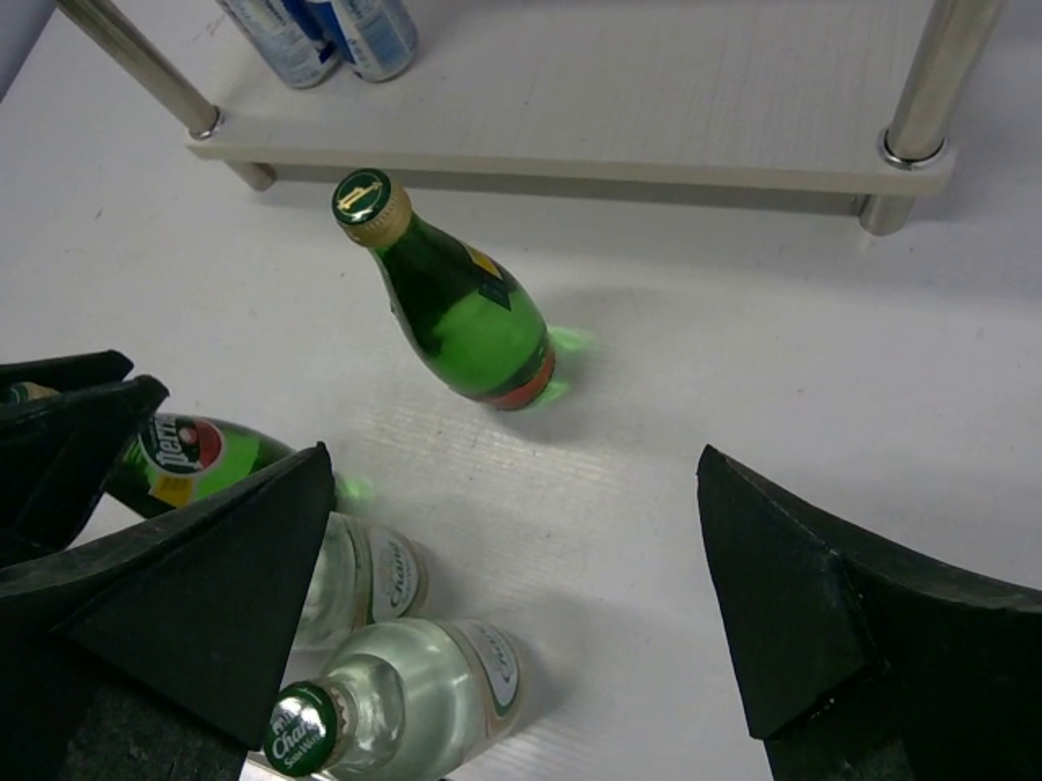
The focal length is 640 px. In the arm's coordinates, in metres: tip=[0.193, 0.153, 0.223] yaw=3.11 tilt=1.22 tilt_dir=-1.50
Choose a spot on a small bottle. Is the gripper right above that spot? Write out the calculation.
Small bottle: at (414, 695)
Going straight down, the gripper lands at: (641, 549)
Error right in the image ≈ -0.068 m
Error up in the image ≈ -0.061 m
Image right, in the arm's axes = (cos(yaw), sin(yaw)) = (cos(3.11), sin(3.11)) = (-1.000, 0.032)
Image up, in the arm's axes = (-sin(yaw), cos(yaw)) = (-0.032, -1.000)
Move = error right × image right + error up × image up = -0.068 × (-1.000, 0.032) + (-0.061) × (-0.032, -1.000) = (0.070, 0.059) m
Goal = tip + move = (0.193, 0.153) + (0.070, 0.059) = (0.263, 0.212) m
Distance to move = √(0.070² + 0.059²) = 0.092 m
Lined up (within 0.02 m)? 0.092 ≥ 0.02, so no
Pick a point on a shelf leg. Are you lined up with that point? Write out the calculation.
Shelf leg: at (961, 25)
Going straight down, the gripper lands at: (641, 549)
Error right in the image ≈ 0.149 m
Error up in the image ≈ 0.180 m
Image right, in the arm's axes = (cos(yaw), sin(yaw)) = (cos(3.11), sin(3.11)) = (-1.000, 0.032)
Image up, in the arm's axes = (-sin(yaw), cos(yaw)) = (-0.032, -1.000)
Move = error right × image right + error up × image up = 0.149 × (-1.000, 0.032) + 0.180 × (-0.032, -1.000) = (-0.155, -0.175) m
Goal = tip + move = (0.193, 0.153) + (-0.155, -0.175) = (0.038, -0.022) m
Distance to move = √((-0.155)² + (-0.175)²) = 0.234 m
Lined up (within 0.02 m)? 0.234 ≥ 0.02, so no
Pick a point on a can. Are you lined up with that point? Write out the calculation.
Can: at (280, 28)
Going straight down, the gripper lands at: (641, 549)
Error right in the image ≈ -0.198 m
Error up in the image ≈ 0.317 m
Image right, in the arm's axes = (cos(yaw), sin(yaw)) = (cos(3.11), sin(3.11)) = (-1.000, 0.032)
Image up, in the arm's axes = (-sin(yaw), cos(yaw)) = (-0.032, -1.000)
Move = error right × image right + error up × image up = -0.198 × (-1.000, 0.032) + 0.317 × (-0.032, -1.000) = (0.188, -0.323) m
Goal = tip + move = (0.193, 0.153) + (0.188, -0.323) = (0.381, -0.170) m
Distance to move = √(0.188² + (-0.323)²) = 0.374 m
Lined up (within 0.02 m)? 0.374 ≥ 0.02, so no
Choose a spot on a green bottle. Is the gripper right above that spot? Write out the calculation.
Green bottle: at (472, 324)
Going straight down, the gripper lands at: (641, 549)
Error right in the image ≈ -0.059 m
Error up in the image ≈ 0.094 m
Image right, in the arm's axes = (cos(yaw), sin(yaw)) = (cos(3.11), sin(3.11)) = (-1.000, 0.032)
Image up, in the arm's axes = (-sin(yaw), cos(yaw)) = (-0.032, -1.000)
Move = error right × image right + error up × image up = -0.059 × (-1.000, 0.032) + 0.094 × (-0.032, -1.000) = (0.056, -0.096) m
Goal = tip + move = (0.193, 0.153) + (0.056, -0.096) = (0.249, 0.057) m
Distance to move = √(0.056² + (-0.096)²) = 0.111 m
Lined up (within 0.02 m)? 0.111 ≥ 0.02, so no
